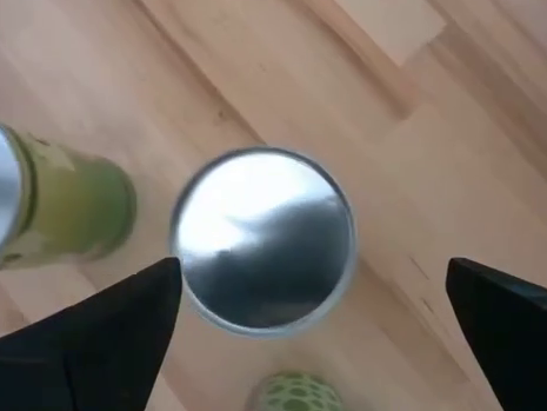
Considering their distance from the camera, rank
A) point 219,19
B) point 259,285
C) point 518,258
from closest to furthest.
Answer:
1. point 259,285
2. point 518,258
3. point 219,19

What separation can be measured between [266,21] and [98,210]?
15.4 centimetres

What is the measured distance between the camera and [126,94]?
24.8 cm

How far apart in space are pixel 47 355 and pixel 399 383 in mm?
209

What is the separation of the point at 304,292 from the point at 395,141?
13.5 centimetres

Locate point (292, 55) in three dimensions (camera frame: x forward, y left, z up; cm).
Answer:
(24.0, -1.2, 9.4)

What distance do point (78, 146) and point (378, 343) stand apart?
0.223m

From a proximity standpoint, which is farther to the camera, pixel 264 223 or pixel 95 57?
pixel 95 57

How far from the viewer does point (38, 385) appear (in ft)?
0.175

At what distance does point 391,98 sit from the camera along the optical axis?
23.2 centimetres

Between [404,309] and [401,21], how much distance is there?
0.176 metres

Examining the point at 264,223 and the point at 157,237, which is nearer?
the point at 264,223

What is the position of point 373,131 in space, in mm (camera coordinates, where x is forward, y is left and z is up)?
(231, -61, 45)

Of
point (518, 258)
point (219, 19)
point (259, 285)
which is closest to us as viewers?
point (259, 285)

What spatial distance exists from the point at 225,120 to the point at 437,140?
0.130 m

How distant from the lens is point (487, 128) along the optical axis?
0.225 m

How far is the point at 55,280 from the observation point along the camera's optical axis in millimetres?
242

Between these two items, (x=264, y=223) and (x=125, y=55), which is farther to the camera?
(x=125, y=55)

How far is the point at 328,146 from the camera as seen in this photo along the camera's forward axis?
9.18 inches

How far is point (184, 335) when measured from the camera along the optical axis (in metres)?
0.231

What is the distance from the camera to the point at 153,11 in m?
0.251

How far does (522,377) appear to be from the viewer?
0.078m

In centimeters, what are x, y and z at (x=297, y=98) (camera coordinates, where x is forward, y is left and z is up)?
(23.7, -1.5, 6.7)
